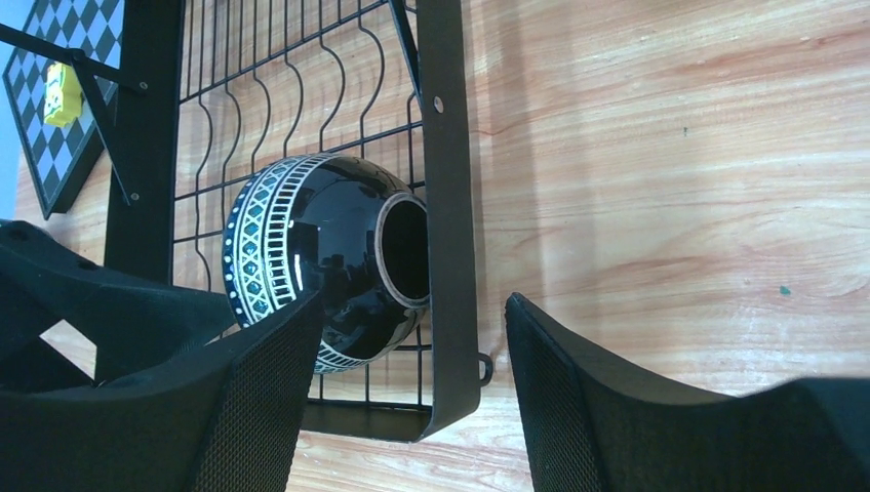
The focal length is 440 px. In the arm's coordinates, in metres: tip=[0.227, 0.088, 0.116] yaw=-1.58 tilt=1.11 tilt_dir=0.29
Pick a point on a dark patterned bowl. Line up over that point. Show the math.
Dark patterned bowl: pixel (324, 231)
Spot straight below the gripper: (520, 306)
Offset right in the image ~ -0.043 m
Offset up in the image ~ 0.029 m
Image right, in the arm's axes = (cos(yaw), sin(yaw)) = (cos(-1.58), sin(-1.58)) = (-0.009, -1.000)
Image up, in the arm's axes = (-sin(yaw), cos(yaw)) = (1.000, -0.009)
Move = offset right * image right + offset up * image up = -0.043 * (-0.009, -1.000) + 0.029 * (1.000, -0.009) = (0.029, 0.043) m
Target = tip + move = (0.227, 0.088) + (0.029, 0.043) = (0.256, 0.131) m
Length of the move = sqrt(0.029**2 + 0.043**2) = 0.052 m
Already lined up (within 0.02 m)? 0.052 >= 0.02, so no
